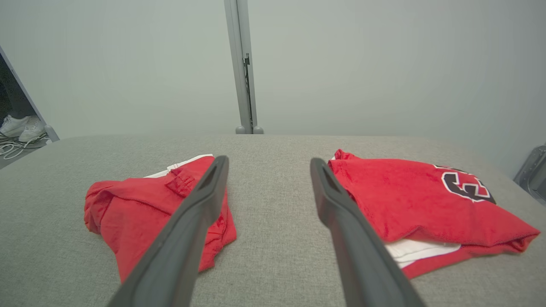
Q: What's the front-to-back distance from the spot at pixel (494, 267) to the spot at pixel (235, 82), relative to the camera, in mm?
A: roughly 514 millimetres
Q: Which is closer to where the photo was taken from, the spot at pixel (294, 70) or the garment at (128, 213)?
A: the garment at (128, 213)
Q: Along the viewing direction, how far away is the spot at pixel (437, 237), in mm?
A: roughly 214 millimetres
